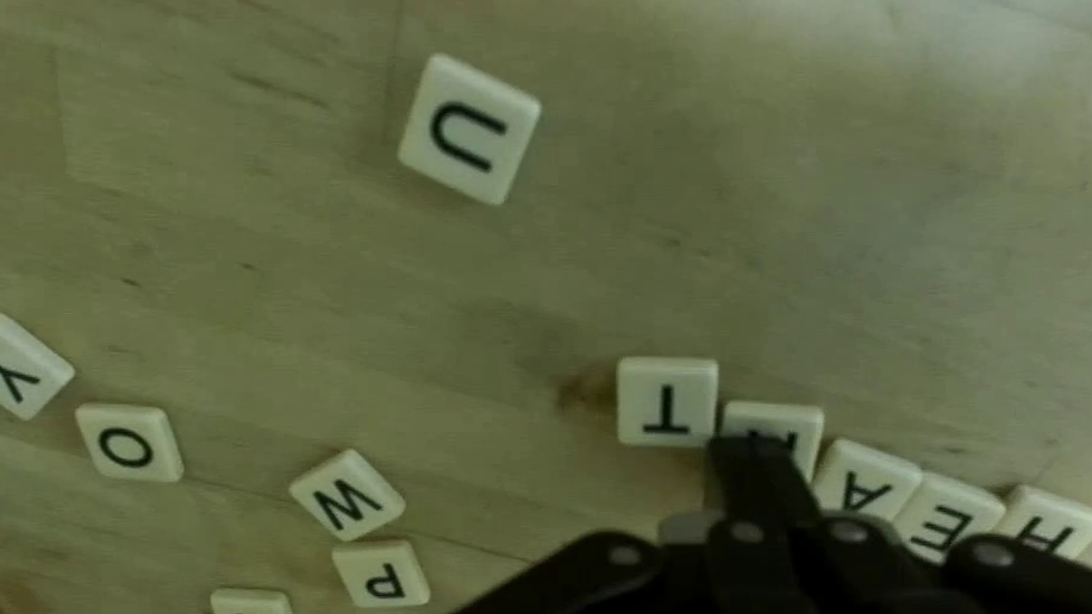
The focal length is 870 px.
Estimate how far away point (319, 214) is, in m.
0.156
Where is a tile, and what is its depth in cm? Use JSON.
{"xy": [866, 477], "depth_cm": 17.2}
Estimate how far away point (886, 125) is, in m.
0.136
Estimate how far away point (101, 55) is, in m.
0.144
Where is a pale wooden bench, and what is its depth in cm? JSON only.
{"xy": [207, 225], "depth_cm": 16.0}
